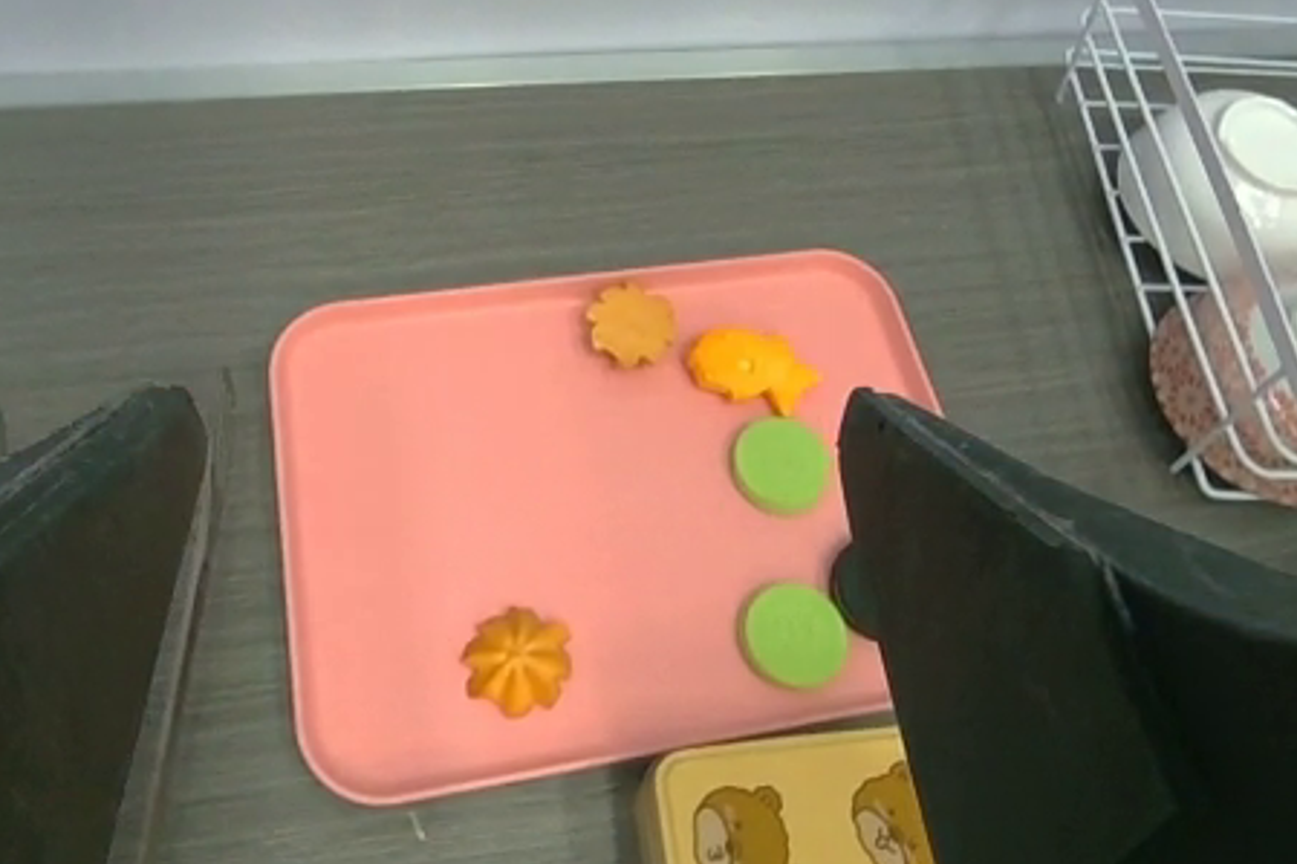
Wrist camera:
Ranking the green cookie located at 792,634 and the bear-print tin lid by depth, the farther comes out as the green cookie.
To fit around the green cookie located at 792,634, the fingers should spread 0.05 m.
